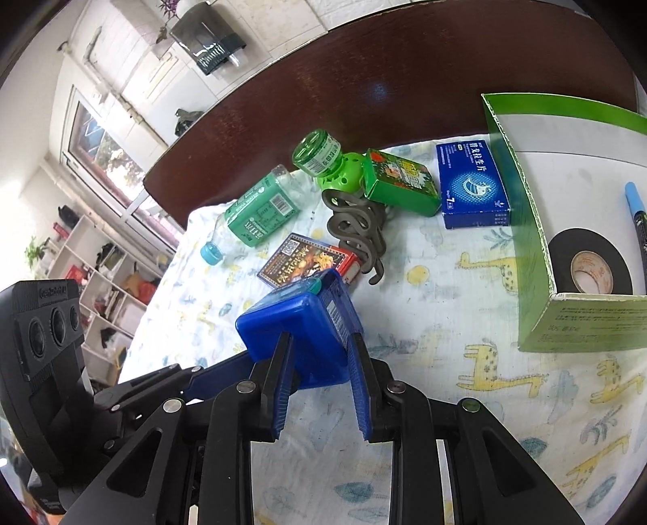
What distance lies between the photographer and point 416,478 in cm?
4.1

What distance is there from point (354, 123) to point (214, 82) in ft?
2.501

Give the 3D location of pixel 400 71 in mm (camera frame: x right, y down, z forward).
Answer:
(74, -192, 167)

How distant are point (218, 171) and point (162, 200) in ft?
0.700

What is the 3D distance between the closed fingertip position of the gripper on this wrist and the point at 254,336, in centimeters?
3.7

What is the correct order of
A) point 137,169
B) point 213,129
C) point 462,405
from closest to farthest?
point 462,405
point 213,129
point 137,169

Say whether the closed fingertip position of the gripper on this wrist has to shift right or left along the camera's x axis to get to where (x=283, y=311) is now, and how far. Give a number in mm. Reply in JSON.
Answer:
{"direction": "left", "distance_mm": 19}

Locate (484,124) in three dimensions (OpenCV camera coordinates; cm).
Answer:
(16.6, -15.4, 18.1)

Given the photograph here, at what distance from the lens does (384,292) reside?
6.90 inches

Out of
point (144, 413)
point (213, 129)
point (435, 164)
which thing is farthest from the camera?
point (213, 129)

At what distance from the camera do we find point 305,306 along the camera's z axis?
4.34 inches

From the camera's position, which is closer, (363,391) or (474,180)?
(363,391)

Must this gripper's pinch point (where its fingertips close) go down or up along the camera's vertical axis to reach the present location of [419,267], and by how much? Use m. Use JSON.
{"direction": "up", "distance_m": 0.043}

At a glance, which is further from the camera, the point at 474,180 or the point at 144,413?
the point at 474,180

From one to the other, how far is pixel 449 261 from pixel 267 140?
25.4 cm

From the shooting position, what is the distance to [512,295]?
4.88 inches

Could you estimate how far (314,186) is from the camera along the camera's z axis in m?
0.281

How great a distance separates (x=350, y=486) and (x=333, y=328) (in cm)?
9.9

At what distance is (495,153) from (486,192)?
48 mm

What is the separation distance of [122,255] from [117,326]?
633 mm

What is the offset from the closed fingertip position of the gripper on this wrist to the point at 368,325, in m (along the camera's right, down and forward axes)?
(0.031, -0.003, 0.038)

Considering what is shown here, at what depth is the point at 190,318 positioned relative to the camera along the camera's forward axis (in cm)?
29.2

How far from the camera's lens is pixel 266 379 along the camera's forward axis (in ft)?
0.273

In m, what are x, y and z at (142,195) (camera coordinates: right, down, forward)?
(-1.251, -0.563, 1.361)

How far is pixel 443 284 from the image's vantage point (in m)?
0.154

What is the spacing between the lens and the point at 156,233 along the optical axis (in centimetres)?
190.4

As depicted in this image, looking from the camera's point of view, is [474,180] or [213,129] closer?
[474,180]
